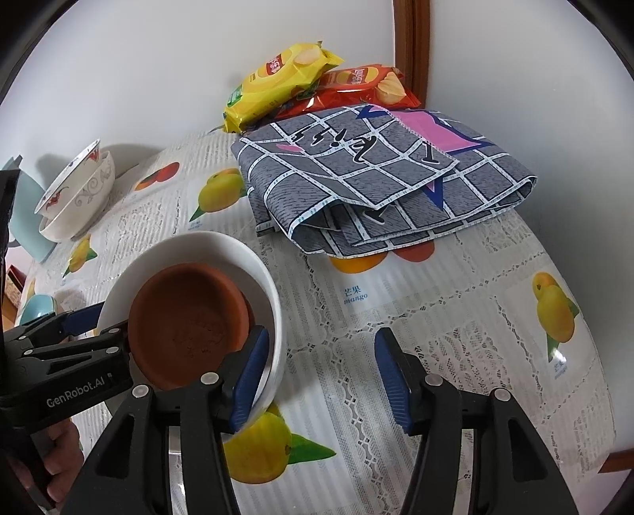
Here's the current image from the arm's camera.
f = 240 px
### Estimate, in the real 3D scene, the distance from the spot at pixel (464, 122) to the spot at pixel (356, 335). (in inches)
17.2 in.

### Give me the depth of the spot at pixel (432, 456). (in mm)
43 mm.

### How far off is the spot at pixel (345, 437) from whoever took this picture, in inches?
4.6 in.

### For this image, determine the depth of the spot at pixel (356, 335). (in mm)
149 mm.

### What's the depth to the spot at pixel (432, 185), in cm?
18.6 cm.

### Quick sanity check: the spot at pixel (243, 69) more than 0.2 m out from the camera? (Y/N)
Y.

